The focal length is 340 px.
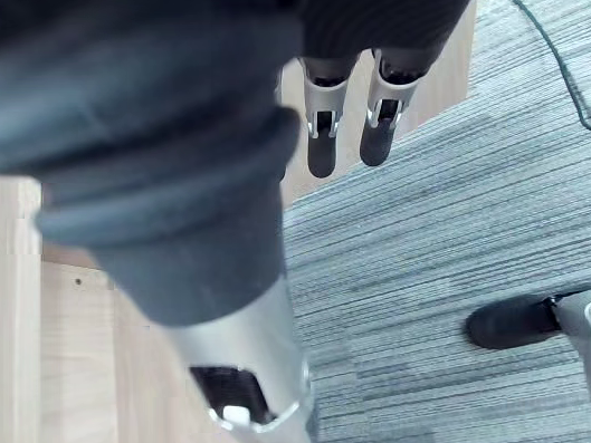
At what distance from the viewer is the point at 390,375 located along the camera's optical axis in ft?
1.761

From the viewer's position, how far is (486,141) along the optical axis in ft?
1.931

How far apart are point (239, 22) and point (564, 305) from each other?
0.476 meters

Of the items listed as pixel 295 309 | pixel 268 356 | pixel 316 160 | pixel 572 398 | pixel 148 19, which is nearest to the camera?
pixel 148 19

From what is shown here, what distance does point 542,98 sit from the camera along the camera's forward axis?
22.66 inches

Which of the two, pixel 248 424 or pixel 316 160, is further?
pixel 316 160

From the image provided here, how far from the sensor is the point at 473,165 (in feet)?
1.921

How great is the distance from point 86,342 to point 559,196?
82.0cm

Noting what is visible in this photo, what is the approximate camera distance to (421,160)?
2.030 ft

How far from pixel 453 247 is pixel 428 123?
0.758 feet

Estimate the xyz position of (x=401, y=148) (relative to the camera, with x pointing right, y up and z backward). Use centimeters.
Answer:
(19.3, 13.1, -63.8)

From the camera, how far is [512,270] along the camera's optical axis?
20.53 inches

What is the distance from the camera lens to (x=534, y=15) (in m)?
0.617

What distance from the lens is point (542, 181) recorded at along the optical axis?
54.2 cm

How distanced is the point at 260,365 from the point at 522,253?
574mm

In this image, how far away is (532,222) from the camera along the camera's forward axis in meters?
0.531

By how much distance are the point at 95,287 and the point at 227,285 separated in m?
0.699

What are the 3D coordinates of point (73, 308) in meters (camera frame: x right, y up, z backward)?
(-0.399, -0.156, -0.579)

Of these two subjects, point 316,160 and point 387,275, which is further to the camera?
point 387,275

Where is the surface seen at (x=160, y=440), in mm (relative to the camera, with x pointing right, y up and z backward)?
(-240, -388, -558)

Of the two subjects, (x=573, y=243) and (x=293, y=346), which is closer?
(x=293, y=346)

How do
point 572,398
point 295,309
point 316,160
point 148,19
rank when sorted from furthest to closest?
point 295,309
point 572,398
point 316,160
point 148,19
